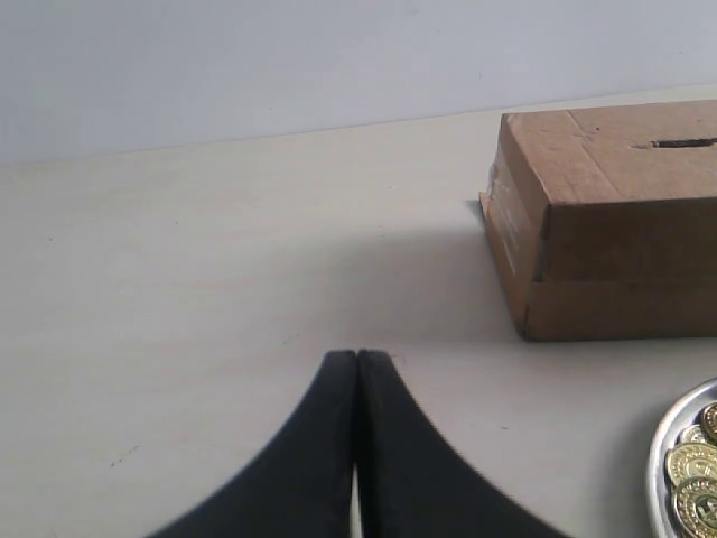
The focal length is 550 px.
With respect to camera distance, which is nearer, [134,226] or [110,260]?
[110,260]

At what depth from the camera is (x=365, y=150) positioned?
24.70 inches

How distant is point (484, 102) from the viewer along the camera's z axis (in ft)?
2.244

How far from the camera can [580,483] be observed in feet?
0.929

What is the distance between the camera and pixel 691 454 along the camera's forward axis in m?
0.271

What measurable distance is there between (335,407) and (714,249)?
302 mm

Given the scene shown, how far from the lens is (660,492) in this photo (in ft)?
0.844

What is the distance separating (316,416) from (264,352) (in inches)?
11.82

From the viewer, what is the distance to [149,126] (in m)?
0.659

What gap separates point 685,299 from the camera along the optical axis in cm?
33.4

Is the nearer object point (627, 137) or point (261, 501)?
point (261, 501)

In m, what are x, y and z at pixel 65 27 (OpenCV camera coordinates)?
(-0.306, -0.228, 0.586)

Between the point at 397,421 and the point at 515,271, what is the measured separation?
0.299 meters

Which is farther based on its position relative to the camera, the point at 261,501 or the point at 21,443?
the point at 21,443

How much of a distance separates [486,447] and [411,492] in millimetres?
259

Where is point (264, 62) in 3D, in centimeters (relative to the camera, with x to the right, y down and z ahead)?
(-10.4, -20.6, 62.8)

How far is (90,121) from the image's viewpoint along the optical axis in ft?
2.129
